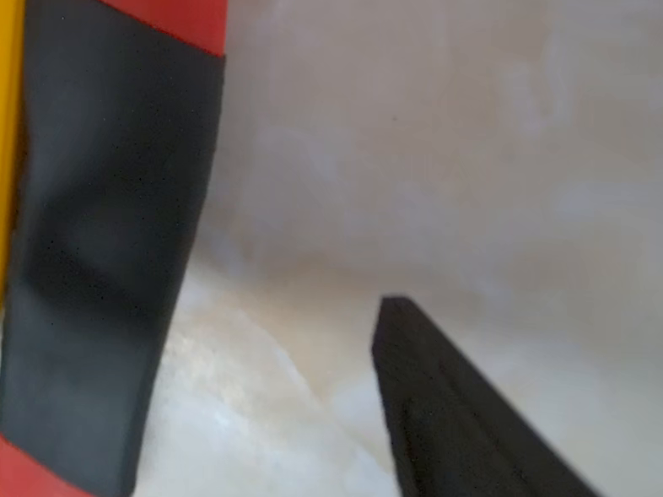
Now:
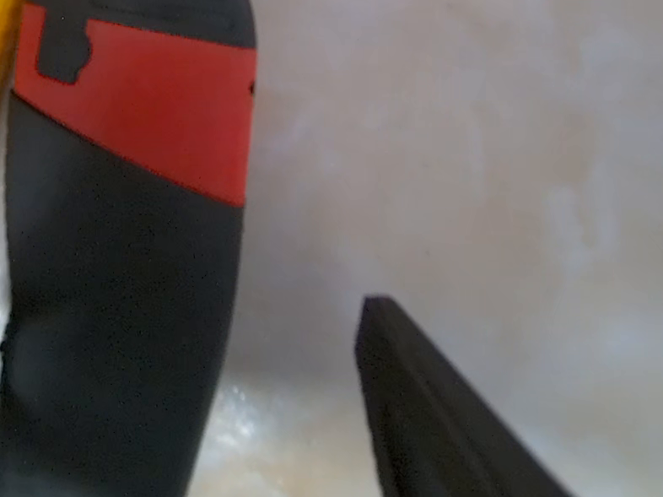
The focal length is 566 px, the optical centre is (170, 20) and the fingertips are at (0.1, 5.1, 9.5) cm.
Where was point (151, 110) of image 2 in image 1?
out of view
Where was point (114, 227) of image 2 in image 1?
[114, 70]
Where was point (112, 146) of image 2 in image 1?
[111, 1]
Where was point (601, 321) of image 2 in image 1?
[555, 186]
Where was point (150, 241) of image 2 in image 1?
[143, 83]
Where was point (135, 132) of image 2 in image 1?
out of view
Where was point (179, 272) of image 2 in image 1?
[167, 110]
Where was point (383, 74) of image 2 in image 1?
out of view
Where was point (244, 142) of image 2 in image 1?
[222, 0]
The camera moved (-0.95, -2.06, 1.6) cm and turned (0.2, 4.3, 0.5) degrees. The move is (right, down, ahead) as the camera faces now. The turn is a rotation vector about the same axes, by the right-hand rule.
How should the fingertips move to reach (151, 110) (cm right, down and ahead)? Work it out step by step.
Same point in image 1: out of view, so can't triangulate
Estimated depth: about 8.7 cm
Right of the camera = (x - centre x) * depth / focal length = (151 - 170) * 8.7 / 566 = -0.3 cm
Down from the camera = (y - centre y) * depth / focal length = (110 - 20) * 8.7 / 566 = 1.4 cm
Offset = (right, down, depth) - fingertips = (-0.3, 1.4, 8.7) - (0.1, 5.1, 9.5) = (-0.4, -3.7, -0.8) cm
Between the fingers? no
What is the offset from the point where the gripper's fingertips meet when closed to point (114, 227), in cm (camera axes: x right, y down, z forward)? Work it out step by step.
Same point in image 1: (114, 70)
Lens distortion: small
Without the rotation = (114, 70) rotated by (-0.2, -4.3, -0.5) degrees = (71, 73)
Disparity in y = 73 - 227 = -154 px
Pixels from centre = 73 - 20 = 53 px
Depth = (focal length * move down - pixels from centre * move ahead) / disparity = (566 * (-2.06) - 53 * 1.6) / (-154) = (-1165.96 - 84.8) / (-154) = -1250.76 / (-154) = 8.1 cm
Right of the camera: about -0.8 cm
Down from the camera: about 2.8 cm
Offset = (right, down, depth) - fingertips = (-0.8, 2.8, 8.1) - (0.1, 5.1, 9.5) = (-0.9, -2.3, -1.4) cm
Between the fingers? no
